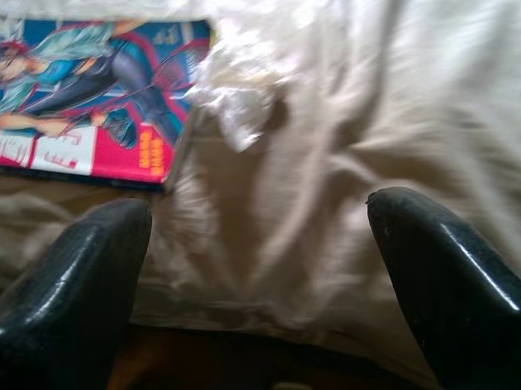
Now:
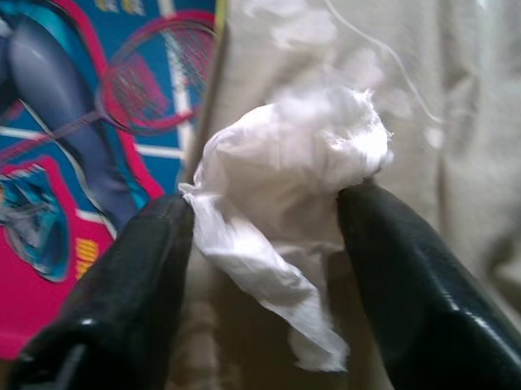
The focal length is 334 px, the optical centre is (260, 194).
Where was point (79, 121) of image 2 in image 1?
[144, 88]
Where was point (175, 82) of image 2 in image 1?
[190, 71]
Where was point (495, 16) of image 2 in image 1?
[353, 39]
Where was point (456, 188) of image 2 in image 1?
[328, 105]
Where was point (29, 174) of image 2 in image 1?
[118, 110]
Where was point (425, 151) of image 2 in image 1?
[314, 93]
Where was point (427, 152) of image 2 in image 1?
[315, 93]
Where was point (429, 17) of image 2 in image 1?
[320, 41]
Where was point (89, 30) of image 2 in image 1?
[150, 52]
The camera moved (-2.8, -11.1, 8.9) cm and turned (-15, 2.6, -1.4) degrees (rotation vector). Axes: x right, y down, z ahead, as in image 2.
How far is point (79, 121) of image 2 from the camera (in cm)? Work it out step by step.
Match in image 1: (144, 88)
Lens distortion: small
Corrected for the turn = (144, 88) rotated by (15, -2.6, 1.4) degrees = (114, -27)
Disparity in y = -27 − 121 = -148 px
Pixels from centre = -27 − 194 = -221 px
Depth = (focal length × move down − pixels from centre × move ahead) / disparity = (334 × (-11.1) − (-221) × 8.9) / (-148) = (-3707.4 − (-1966.9)) / (-148) = -1740.5 / (-148) = 11.8 cm
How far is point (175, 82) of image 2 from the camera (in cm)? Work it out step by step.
Match in image 1: (190, 71)
Lens distortion: small
Corrected for the turn = (190, 71) rotated by (15, -2.6, 1.4) degrees = (167, -46)
Disparity in y = -46 − 82 = -128 px
Pixels from centre = -46 − 194 = -240 px
Depth = (focal length × move down − pixels from centre × move ahead) / disparity = (334 × (-11.1) − (-240) × 8.9) / (-128) = (-3707.4 − (-2136)) / (-128) = -1571.4 / (-128) = 12.3 cm
